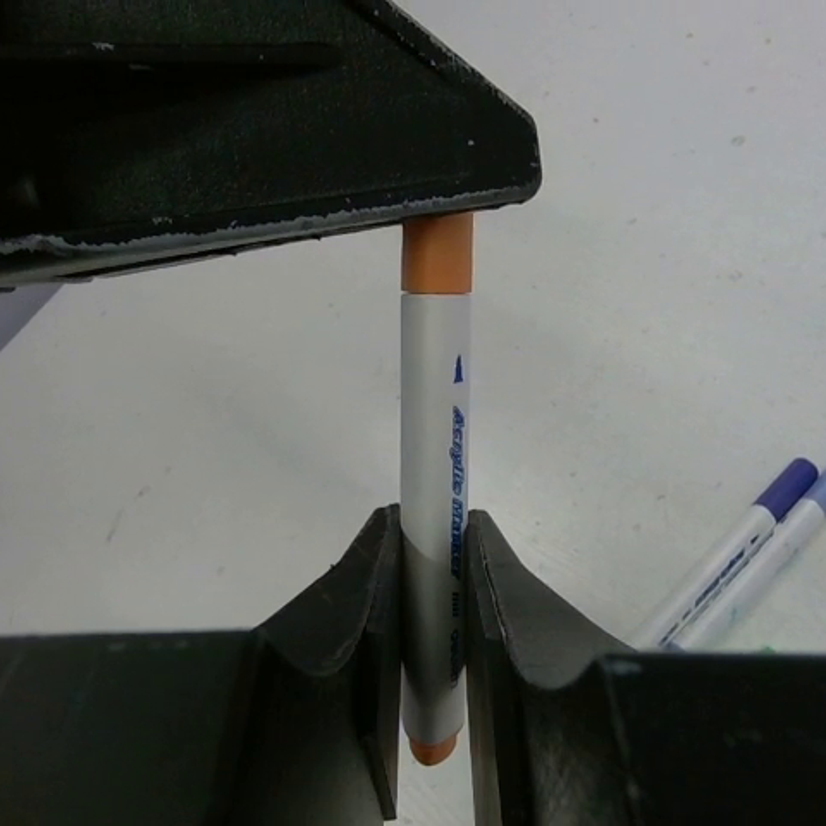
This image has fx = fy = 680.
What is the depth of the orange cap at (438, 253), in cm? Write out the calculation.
True size ≈ 1.1 cm
Endpoints: (403, 253), (472, 253)
Size in the image = 472 - 403 = 69 px
Depth = focal length * true size / size in the image = 680 * 1.1 / 69 = 10.8 cm
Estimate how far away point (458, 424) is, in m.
0.120
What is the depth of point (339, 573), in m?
0.105
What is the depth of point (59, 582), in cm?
42.9
